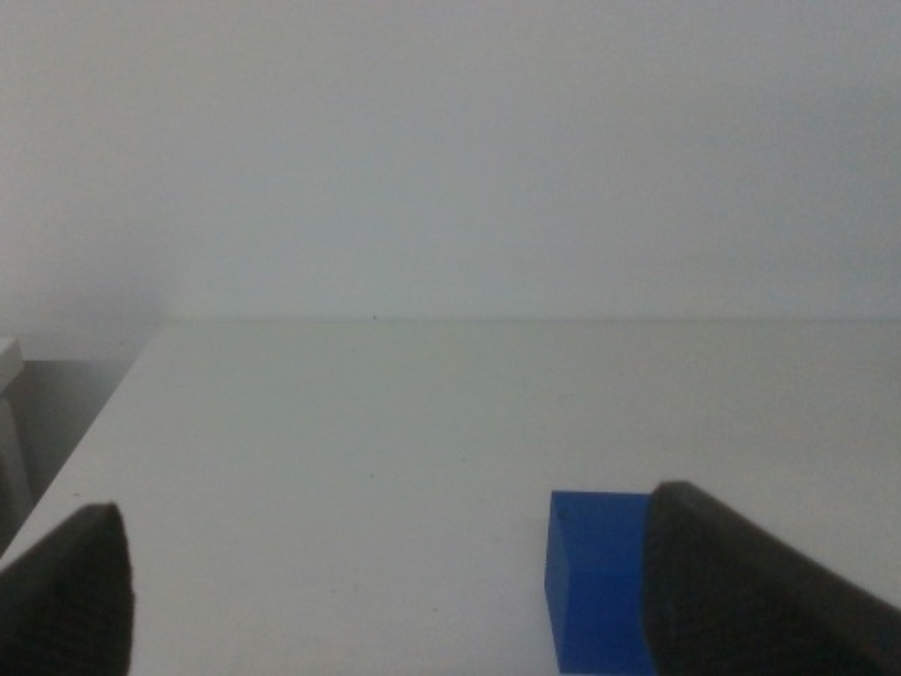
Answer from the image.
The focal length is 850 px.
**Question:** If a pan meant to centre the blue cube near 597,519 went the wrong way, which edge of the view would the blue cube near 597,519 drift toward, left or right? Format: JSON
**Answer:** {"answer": "right"}

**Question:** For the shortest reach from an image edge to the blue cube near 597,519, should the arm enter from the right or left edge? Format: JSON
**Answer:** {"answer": "right"}

